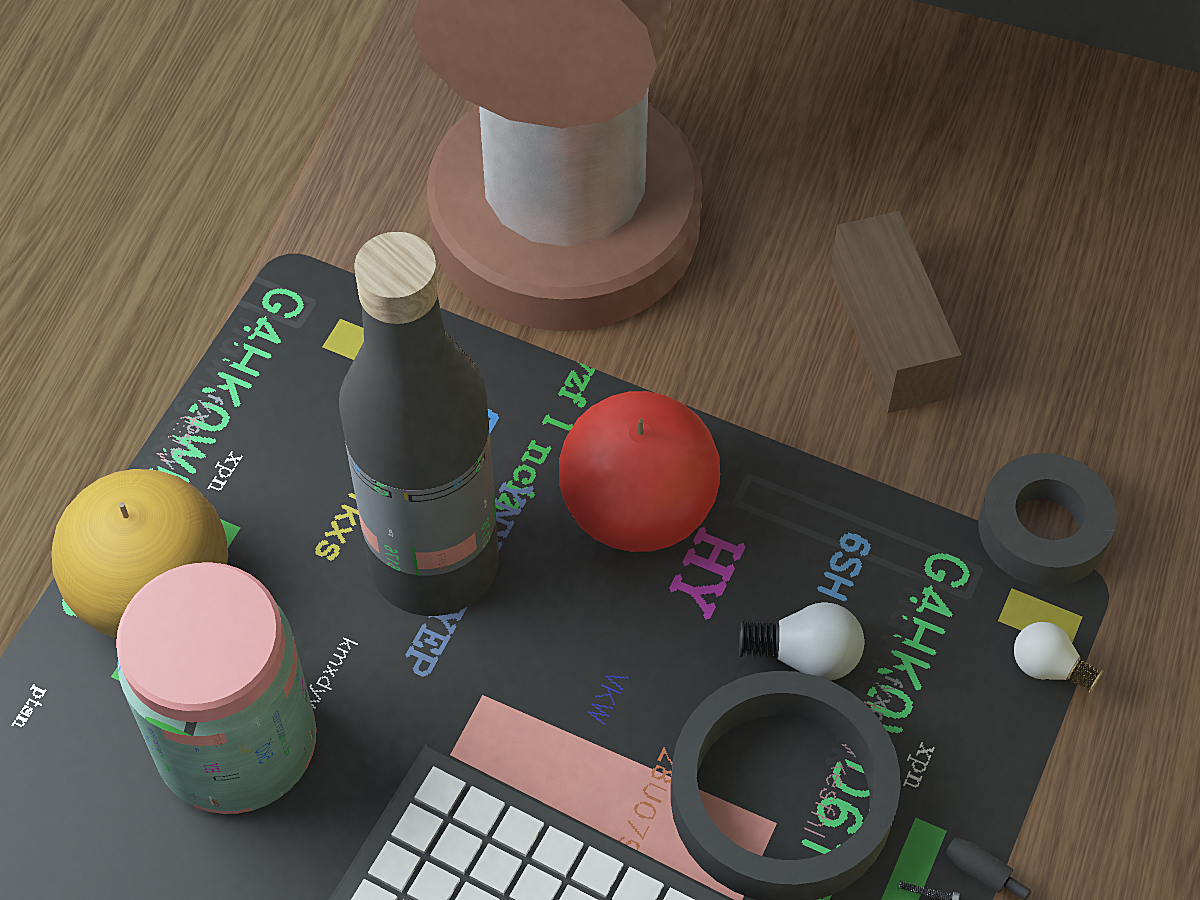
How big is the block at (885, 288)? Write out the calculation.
Physical size ≈ 9.6 cm
Edge pixels: (858, 220), (932, 402)
Size in pixels = √((932 - 858)² + (402 - 220)²) = 196 px
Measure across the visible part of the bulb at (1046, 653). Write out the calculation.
Physical size ≈ 3.9 cm
Edge pixels: (1019, 635), (1095, 685)
Size in pixels = √((1095 - 1019)² + (685 - 635)²) = 91 px
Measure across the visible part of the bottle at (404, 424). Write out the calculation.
Physical size ≈ 5.8 cm
Edge pixels: (344, 435), (487, 411)
Size in pixels = √((487 - 344)² + (435 - 411)²) = 145 px
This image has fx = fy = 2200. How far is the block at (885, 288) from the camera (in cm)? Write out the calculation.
Depth = focal length × physical size / size in pixels = 2200 × 9.6 / 196 = 107.8 cm
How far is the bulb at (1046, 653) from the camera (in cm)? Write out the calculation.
Depth = focal length × physical size / size in pixels = 2200 × 3.9 / 91 = 94.3 cm
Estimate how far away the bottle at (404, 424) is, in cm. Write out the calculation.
Depth = focal length × physical size / size in pixels = 2200 × 5.8 / 145 = 88.0 cm
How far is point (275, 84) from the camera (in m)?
2.182
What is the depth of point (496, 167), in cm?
103.2
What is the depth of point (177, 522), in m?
0.945
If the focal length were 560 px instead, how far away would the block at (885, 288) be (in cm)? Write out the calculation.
Depth = focal length × physical size / size in pixels = 560 × 9.6 / 196 = 27.4 cm
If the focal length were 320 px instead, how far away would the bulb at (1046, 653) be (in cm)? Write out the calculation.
Depth = focal length × physical size / size in pixels = 320 × 3.9 / 91 = 13.7 cm
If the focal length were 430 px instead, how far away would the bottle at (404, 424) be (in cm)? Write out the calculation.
Depth = focal length × physical size / size in pixels = 430 × 5.8 / 145 = 17.2 cm
